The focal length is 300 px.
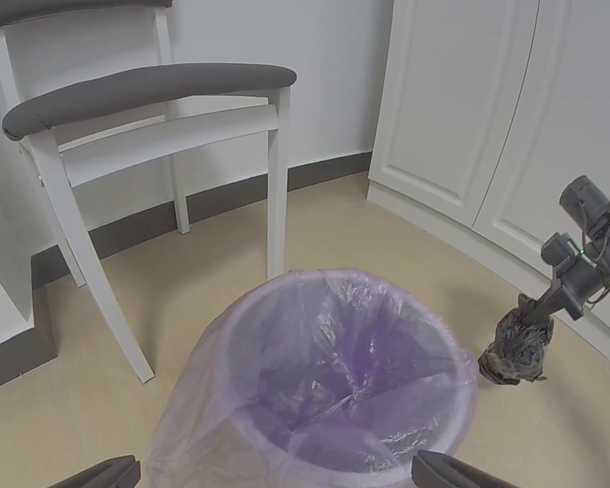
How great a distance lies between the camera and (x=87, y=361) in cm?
44.2

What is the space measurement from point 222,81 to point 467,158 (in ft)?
2.323

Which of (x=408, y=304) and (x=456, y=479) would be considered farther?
(x=408, y=304)

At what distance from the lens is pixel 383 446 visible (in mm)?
174

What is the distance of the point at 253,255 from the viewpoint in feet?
2.518

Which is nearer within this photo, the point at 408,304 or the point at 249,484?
the point at 249,484

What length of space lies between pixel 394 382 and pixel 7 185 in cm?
82.7

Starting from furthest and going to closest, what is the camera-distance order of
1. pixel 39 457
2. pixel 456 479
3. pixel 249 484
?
pixel 39 457 → pixel 249 484 → pixel 456 479

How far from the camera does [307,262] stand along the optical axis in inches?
29.97

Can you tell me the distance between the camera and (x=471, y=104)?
732 millimetres

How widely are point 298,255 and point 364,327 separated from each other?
0.461 m

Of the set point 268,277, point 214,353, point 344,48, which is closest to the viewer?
point 214,353

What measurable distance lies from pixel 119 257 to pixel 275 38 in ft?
2.492

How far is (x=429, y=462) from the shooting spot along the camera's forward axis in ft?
0.231

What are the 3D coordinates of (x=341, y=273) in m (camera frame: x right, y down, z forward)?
(0.041, 0.032, 0.332)

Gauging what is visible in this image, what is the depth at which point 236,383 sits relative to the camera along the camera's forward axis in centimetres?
20.7

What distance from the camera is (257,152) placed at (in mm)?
956

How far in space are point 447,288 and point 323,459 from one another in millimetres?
669

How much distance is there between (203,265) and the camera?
2.344ft

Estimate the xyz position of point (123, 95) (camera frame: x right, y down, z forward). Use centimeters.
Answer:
(-16.7, -15.2, 24.9)

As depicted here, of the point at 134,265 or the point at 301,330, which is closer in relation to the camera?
the point at 301,330

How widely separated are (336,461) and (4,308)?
0.563 meters

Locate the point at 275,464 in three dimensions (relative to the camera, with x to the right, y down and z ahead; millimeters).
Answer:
(-16, 143, 160)
